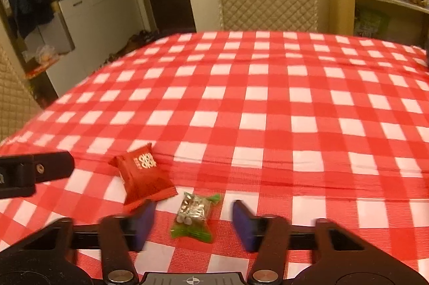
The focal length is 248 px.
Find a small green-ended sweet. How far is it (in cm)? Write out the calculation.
Location: (193, 216)
Edge pixels: (191, 238), (199, 195)
Size in pixels = √((199 − 191)² + (238 − 195)²) = 44 px
Physical size ≈ 3.3 cm
Depth = focal length × physical size / size in pixels = 248 × 3.3 / 44 = 18.6 cm
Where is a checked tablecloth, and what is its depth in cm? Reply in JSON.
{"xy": [275, 122], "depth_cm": 24.9}
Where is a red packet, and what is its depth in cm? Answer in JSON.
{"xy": [143, 177], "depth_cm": 20.3}
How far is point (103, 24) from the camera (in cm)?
218.9
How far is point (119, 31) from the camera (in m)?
2.43
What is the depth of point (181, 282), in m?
0.06
